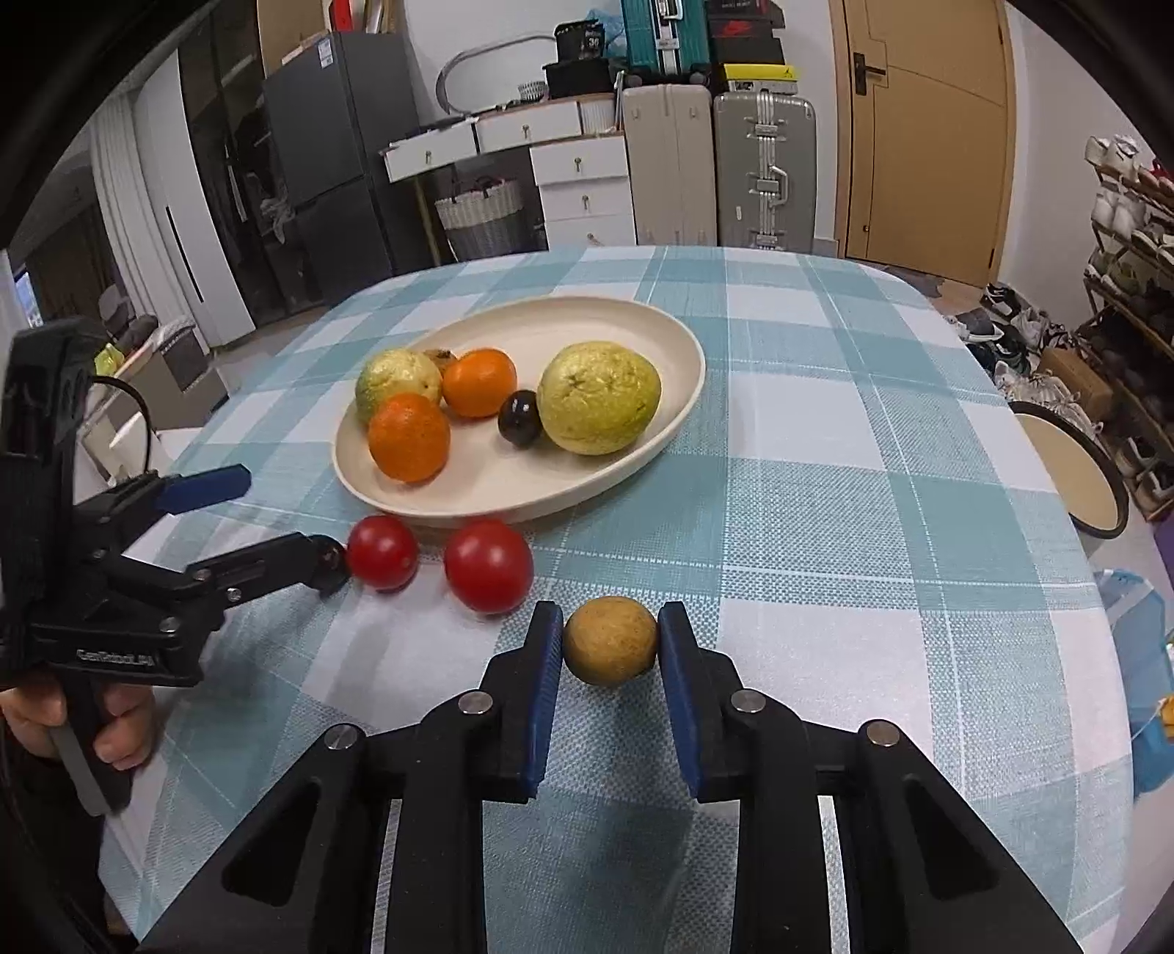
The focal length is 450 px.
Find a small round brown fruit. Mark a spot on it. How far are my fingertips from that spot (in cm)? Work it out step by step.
Where the fingertips would meet: pixel (612, 631), depth ≈ 12.9 cm
Small round brown fruit: pixel (609, 641), depth ≈ 11.1 cm
Forward = object depth − fingertip depth = 11.1 − 12.9 = -1.8 cm
Right of the fingertips ≈ -0.1 cm
Down from the fingertips ≈ -0.3 cm
Distance = √(forward² + right² + down²) = √((-1.8)² + (-0.1)² + (-0.3)²) = 1.8 cm
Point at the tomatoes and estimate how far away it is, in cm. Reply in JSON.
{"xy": [487, 566], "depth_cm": 13.8}
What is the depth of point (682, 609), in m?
0.114
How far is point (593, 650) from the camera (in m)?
0.111
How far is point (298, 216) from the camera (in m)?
1.602
